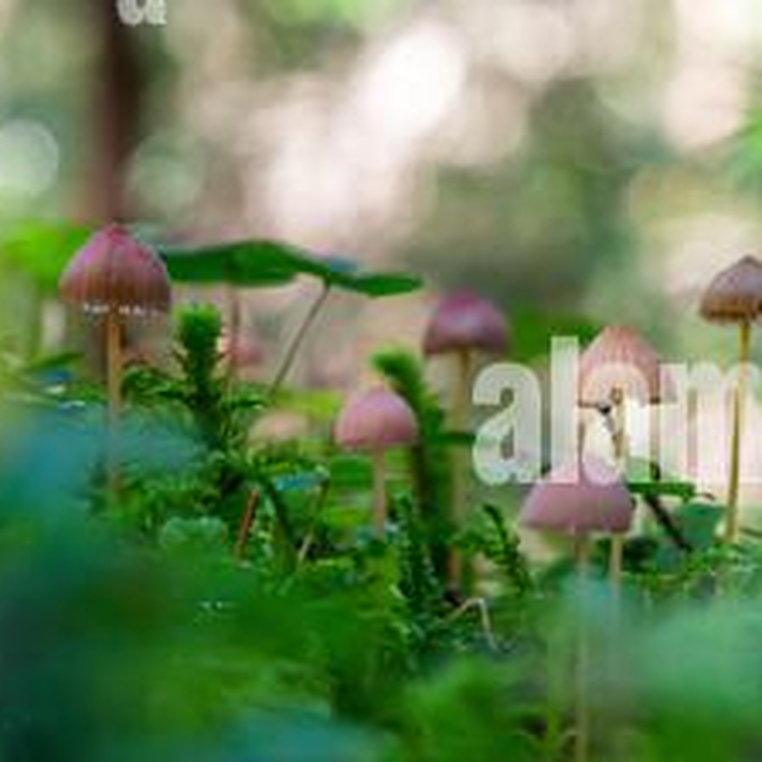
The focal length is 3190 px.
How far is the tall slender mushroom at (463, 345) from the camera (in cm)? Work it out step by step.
Endpoints: (501, 311), (448, 584)
Actual size ≈ 5.5 cm
Size in pixels = sqrt((501 - 448)^2 + (584 - 311)^2) = 278 px
Depth = focal length * actual size / size in pixels = 3190 * 5.5 / 278 = 63.1 cm
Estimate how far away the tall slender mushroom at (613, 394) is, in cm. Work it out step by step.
Endpoints: (616, 324), (616, 586)
Actual size ≈ 4.3 cm
Size in pixels = 586 - 324 = 262 px
Depth = focal length * actual size / size in pixels = 3190 * 4.3 / 262 = 52.4 cm
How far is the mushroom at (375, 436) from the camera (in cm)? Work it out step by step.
Endpoints: (413, 411), (373, 527)
Actual size ≈ 2.0 cm
Size in pixels = sqrt((413 - 373)^2 + (527 - 411)^2) = 123 px
Depth = focal length * actual size / size in pixels = 3190 * 2.0 / 123 = 51.9 cm
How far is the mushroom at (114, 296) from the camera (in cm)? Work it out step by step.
Endpoints: (63, 270), (116, 491)
Actual size ≈ 3.4 cm
Size in pixels = sqrt((116 - 63)^2 + (491 - 270)^2) = 227 px
Depth = focal length * actual size / size in pixels = 3190 * 3.4 / 227 = 47.8 cm
